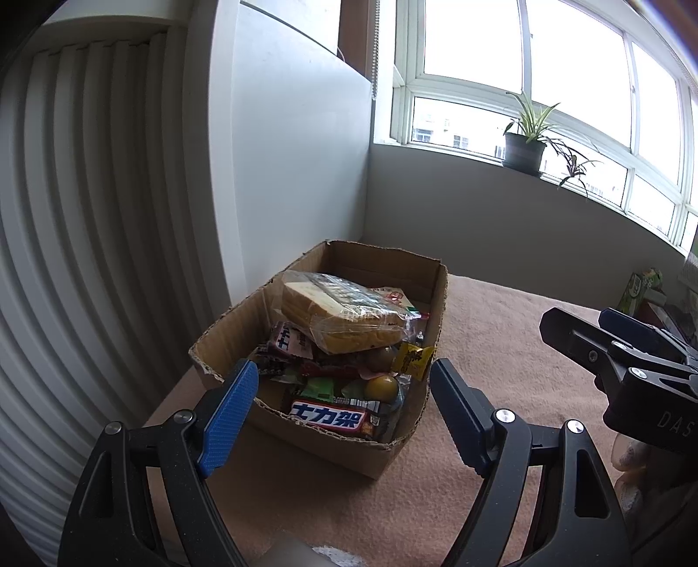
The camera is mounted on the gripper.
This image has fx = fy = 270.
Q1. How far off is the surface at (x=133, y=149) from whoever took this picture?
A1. The surface at (x=133, y=149) sits about 214 mm away.

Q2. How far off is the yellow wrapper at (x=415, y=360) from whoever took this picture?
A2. The yellow wrapper at (x=415, y=360) sits about 204 mm away.

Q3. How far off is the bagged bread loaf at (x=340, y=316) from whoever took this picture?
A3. The bagged bread loaf at (x=340, y=316) sits about 190 mm away.

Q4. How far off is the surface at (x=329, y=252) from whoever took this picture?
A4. The surface at (x=329, y=252) sits about 371 mm away.

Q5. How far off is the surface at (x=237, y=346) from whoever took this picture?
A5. The surface at (x=237, y=346) sits about 228 mm away.

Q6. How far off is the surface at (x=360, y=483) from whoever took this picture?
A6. The surface at (x=360, y=483) sits about 153 mm away.

